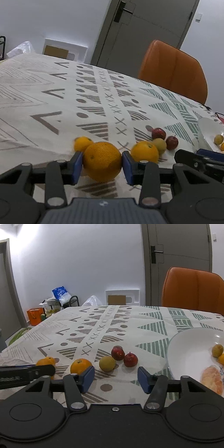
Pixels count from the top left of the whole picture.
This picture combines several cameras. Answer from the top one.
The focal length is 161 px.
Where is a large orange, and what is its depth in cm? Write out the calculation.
Location: (102, 161)
Edge pixels: (102, 141), (102, 182)
Size in the image = 182 - 141 = 41 px
Actual size: about 3.7 cm
Depth = focal length * actual size / size in the image = 161 * 3.7 / 41 = 14.5 cm
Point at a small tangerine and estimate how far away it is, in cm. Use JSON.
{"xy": [82, 143], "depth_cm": 18.5}
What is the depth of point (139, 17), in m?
1.388
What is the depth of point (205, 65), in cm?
117.1
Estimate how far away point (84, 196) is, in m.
0.149
